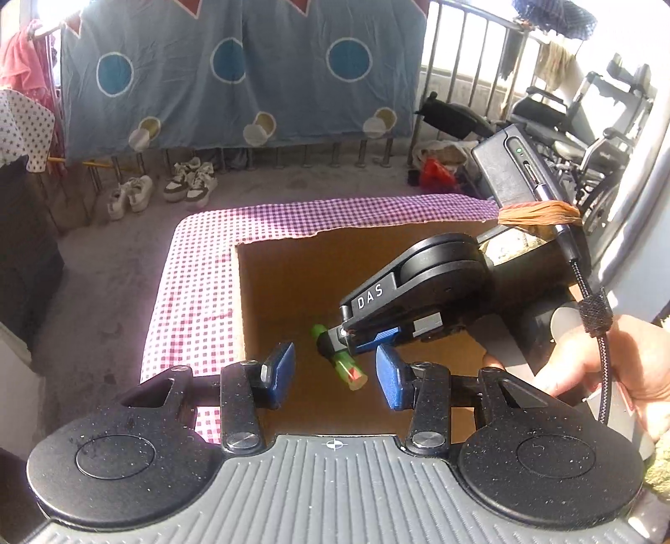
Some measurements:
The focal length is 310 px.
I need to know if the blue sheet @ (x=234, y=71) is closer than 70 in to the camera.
Yes.
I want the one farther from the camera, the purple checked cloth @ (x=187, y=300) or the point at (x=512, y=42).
The point at (x=512, y=42).
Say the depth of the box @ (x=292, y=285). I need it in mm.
281 mm.
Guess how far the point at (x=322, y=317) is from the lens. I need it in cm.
31.5 cm.
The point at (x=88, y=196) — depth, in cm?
114.9 cm.
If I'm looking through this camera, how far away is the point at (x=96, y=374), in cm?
64.4 cm.
